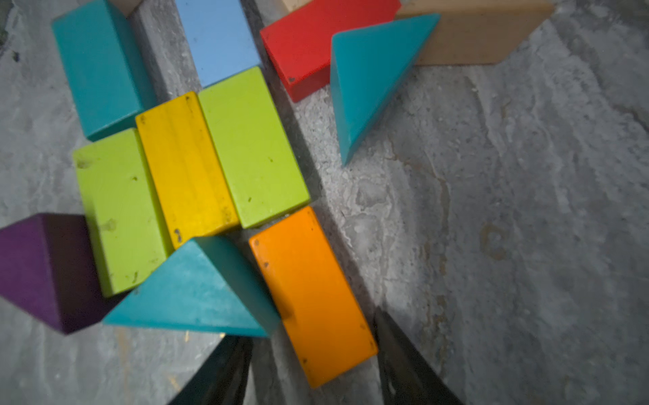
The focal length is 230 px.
Grasp planning: width of the orange block? In m, please. Digits only. Answer: 0.027
